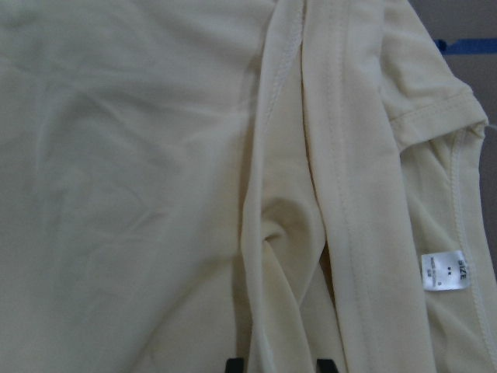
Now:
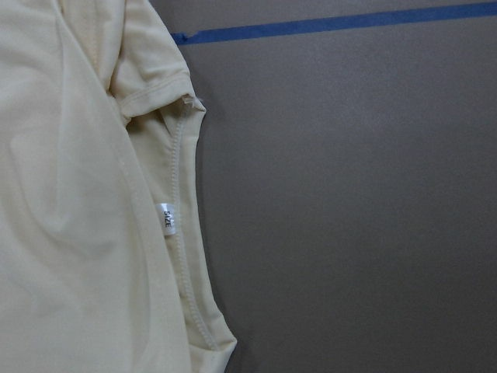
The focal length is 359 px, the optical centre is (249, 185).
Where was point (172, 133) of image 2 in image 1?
[448, 163]
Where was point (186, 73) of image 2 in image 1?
[472, 93]
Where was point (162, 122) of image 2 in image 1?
[434, 149]
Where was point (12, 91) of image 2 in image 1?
[247, 104]
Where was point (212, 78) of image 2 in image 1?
[484, 99]
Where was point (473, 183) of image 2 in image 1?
out of view
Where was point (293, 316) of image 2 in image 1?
out of view
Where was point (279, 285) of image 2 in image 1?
out of view
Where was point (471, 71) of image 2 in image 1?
out of view
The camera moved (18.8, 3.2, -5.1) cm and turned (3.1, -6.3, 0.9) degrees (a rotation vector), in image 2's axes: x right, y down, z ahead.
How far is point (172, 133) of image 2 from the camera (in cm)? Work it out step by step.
Match in image 1: (448, 163)
Lens distortion: small
With the camera's turn undone = (448, 163) rotated by (-3.1, 6.3, -0.9) degrees = (502, 178)
Parallax in x = 502 - 172 = 330 px
Pixels from centre = 502 - 249 = 253 px
Depth = (focal length * move right - pixels from centre * move ahead) / parallax = (359 * 18.8 - 253 * (-5.1)) / 330 = (6749.2 - (-1290.3)) / 330 = 8039.5 / 330 = 24.4 cm
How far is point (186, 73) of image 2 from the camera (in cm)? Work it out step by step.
Match in image 1: (472, 93)
Lens distortion: small
With the camera's turn undone = (472, 93) rotated by (-3.1, 6.3, -0.9) degrees = (526, 103)
Parallax in x = 526 - 186 = 340 px
Pixels from centre = 526 - 249 = 277 px
Depth = (focal length * move right - pixels from centre * move ahead) / parallax = (359 * 18.8 - 277 * (-5.1)) / 340 = (6749.2 - (-1412.7)) / 340 = 8161.9 / 340 = 24.0 cm
